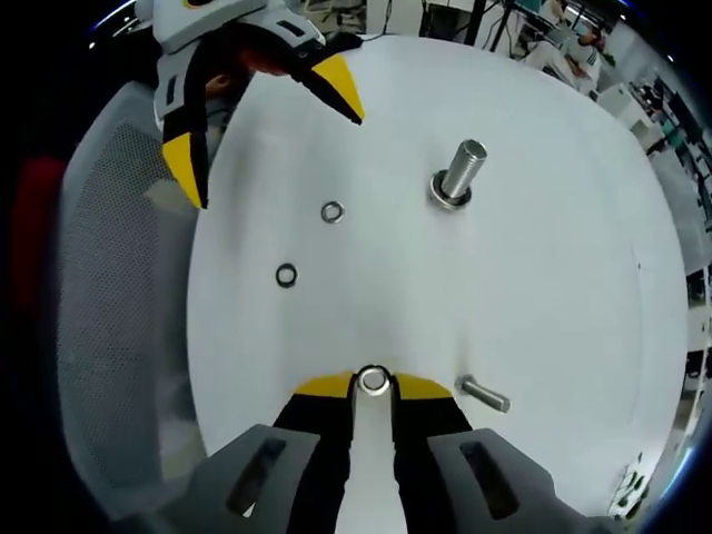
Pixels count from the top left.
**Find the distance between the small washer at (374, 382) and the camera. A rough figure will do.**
126 mm.

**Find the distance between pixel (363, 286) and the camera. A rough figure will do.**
171 mm.

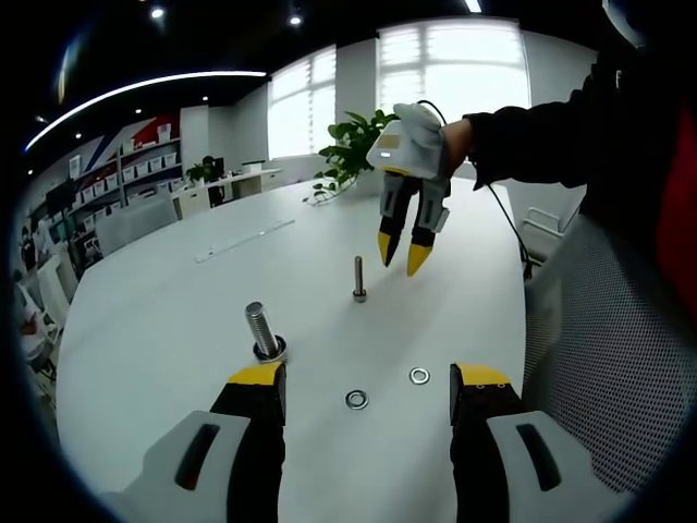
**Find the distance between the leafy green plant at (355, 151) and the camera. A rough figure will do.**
779 mm.

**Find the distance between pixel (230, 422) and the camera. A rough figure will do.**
55 mm.

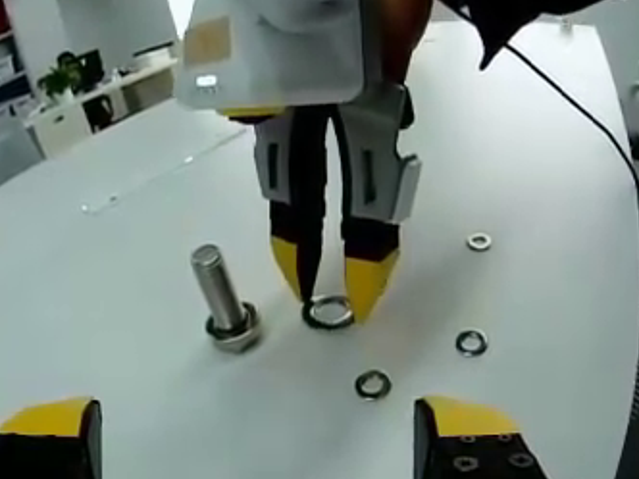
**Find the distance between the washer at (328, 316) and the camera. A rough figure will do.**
251 mm.

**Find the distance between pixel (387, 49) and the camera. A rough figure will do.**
163 mm.

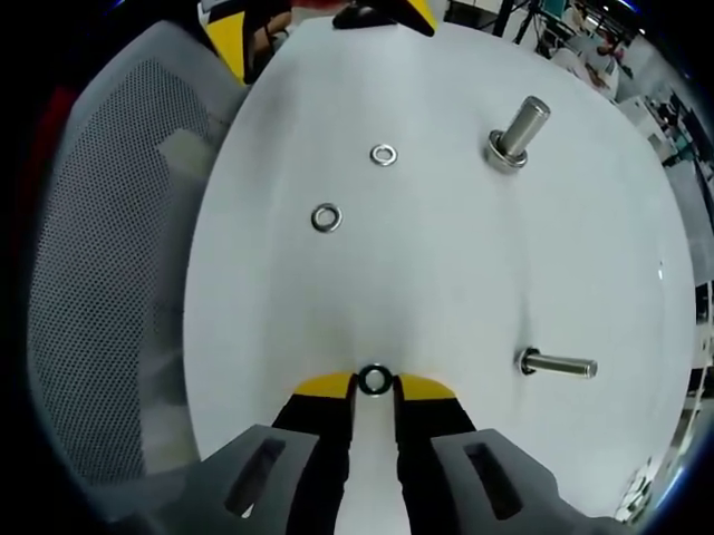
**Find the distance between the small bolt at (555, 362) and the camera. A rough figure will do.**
90 mm.

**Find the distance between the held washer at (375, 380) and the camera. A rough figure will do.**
121 mm.

